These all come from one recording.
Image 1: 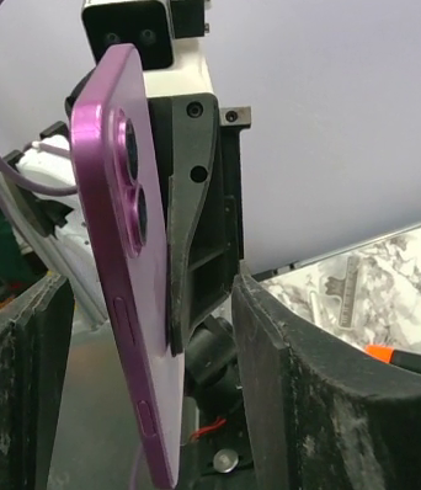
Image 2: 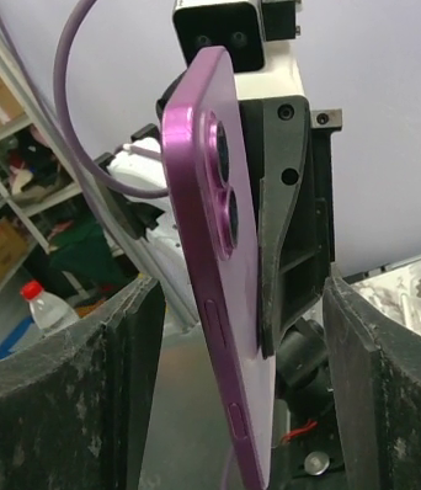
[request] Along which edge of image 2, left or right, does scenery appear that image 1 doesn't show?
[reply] left
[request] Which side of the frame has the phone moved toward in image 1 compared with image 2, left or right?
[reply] left
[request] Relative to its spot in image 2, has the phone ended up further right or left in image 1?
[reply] left
